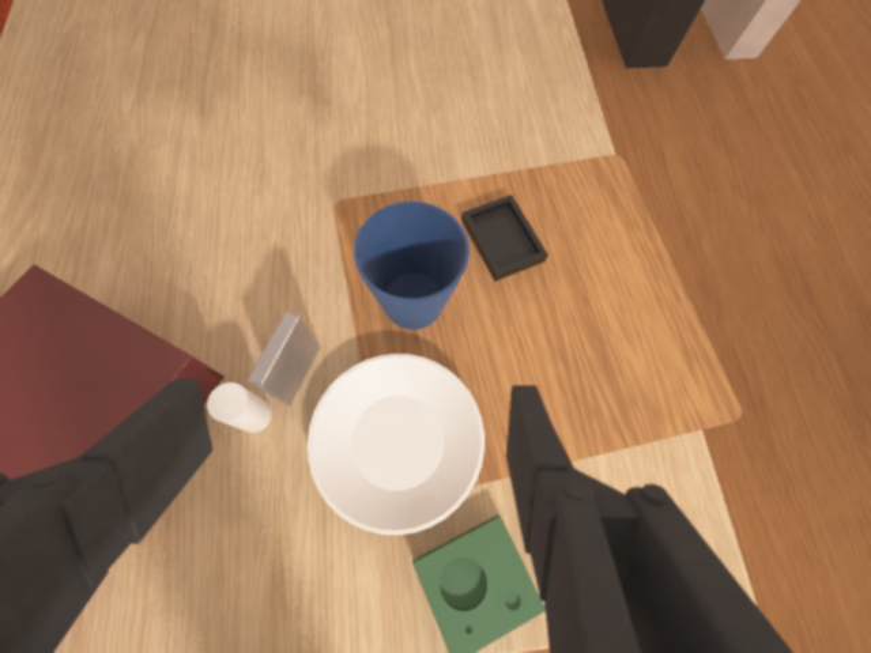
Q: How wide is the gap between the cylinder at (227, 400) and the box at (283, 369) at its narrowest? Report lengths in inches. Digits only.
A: 0.3
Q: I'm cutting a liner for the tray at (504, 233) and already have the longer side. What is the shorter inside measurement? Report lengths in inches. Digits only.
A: 1.8
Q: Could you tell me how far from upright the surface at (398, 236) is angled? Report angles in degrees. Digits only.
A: 9
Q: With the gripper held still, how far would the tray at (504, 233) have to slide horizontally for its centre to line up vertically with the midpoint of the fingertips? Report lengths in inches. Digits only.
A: 9.6
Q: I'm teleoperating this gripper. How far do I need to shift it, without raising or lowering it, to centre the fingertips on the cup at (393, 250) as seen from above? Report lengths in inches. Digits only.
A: 6.0
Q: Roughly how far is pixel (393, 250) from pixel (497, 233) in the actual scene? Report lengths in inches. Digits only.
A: 4.6
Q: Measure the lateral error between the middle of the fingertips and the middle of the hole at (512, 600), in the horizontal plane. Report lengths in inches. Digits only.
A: 5.0
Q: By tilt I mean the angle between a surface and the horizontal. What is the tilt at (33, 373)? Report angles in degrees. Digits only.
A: 0
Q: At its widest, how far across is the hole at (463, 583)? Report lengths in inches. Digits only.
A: 1.4
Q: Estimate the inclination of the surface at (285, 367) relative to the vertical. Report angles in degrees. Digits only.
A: 0
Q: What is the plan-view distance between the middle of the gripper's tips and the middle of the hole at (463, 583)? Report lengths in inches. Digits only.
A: 3.8
